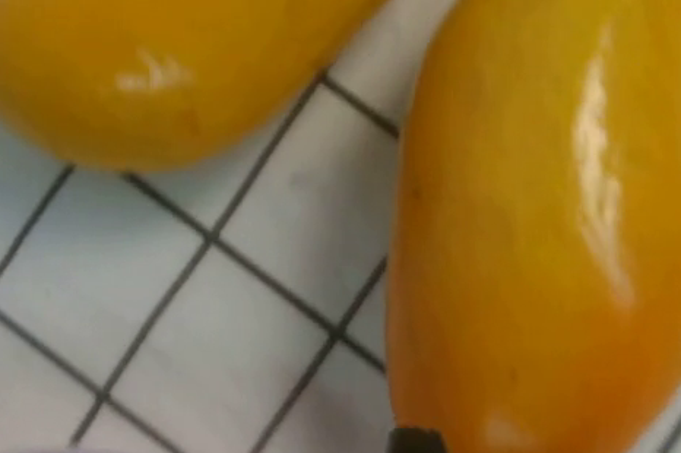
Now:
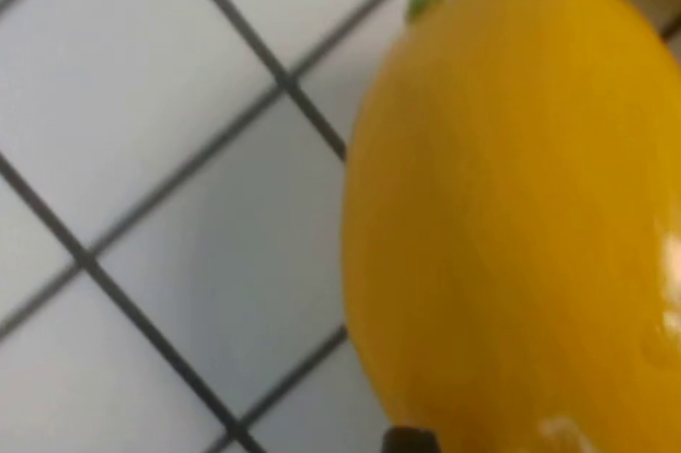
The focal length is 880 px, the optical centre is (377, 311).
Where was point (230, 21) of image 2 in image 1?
out of view
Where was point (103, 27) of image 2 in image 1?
out of view
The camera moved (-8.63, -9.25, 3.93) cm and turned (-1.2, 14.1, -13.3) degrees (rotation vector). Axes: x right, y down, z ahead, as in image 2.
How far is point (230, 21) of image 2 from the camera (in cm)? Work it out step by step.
Same point in image 1: out of view, so can't triangulate
Depth by eye ≈ 16.8 cm
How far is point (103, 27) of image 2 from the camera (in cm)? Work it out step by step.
Same point in image 1: out of view, so can't triangulate
Depth by eye ≈ 16.6 cm
